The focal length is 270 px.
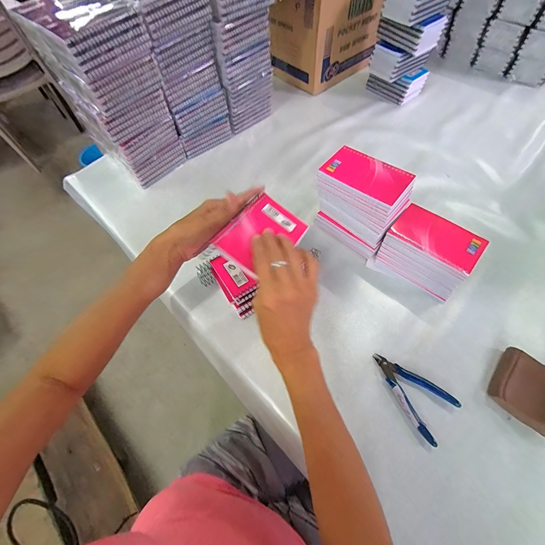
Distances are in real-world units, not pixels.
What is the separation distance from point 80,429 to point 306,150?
1.256m

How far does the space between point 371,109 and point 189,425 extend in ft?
4.104

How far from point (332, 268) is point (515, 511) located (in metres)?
0.377

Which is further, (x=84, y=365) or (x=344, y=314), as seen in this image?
(x=344, y=314)

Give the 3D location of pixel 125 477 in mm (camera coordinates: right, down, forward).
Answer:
(-537, 749, 987)

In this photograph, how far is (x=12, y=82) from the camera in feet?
6.108

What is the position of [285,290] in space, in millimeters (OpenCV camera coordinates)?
(14, 19, 281)

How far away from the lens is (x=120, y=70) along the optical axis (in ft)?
1.532

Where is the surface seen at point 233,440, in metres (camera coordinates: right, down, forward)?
(-0.069, 0.296, 0.476)

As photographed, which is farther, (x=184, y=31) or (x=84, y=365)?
(x=184, y=31)

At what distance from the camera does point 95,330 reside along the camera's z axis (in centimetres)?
34.6

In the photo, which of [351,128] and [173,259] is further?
[351,128]

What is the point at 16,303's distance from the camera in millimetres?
1574

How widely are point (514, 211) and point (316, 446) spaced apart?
597mm

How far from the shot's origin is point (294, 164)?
2.145 feet

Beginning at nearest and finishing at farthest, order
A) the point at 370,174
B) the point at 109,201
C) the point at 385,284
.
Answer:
1. the point at 370,174
2. the point at 385,284
3. the point at 109,201

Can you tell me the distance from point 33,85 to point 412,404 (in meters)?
2.869

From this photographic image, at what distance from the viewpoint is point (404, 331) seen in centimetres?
43.0

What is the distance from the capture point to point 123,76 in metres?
0.476

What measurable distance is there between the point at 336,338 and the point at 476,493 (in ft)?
0.788

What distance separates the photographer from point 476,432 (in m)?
0.357

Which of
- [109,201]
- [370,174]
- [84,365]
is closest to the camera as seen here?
[84,365]

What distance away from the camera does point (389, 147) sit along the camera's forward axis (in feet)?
2.226
